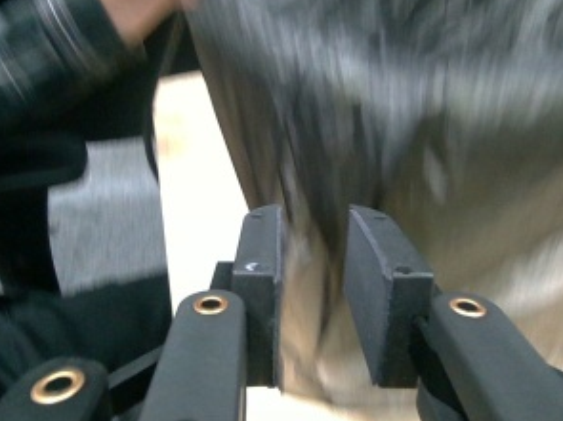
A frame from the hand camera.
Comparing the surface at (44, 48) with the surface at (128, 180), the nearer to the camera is the surface at (44, 48).
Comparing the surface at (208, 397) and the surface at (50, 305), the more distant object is the surface at (50, 305).
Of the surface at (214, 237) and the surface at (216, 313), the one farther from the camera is the surface at (214, 237).
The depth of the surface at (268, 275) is 76 millimeters.
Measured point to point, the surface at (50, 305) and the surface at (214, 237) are 196 millimeters apart.
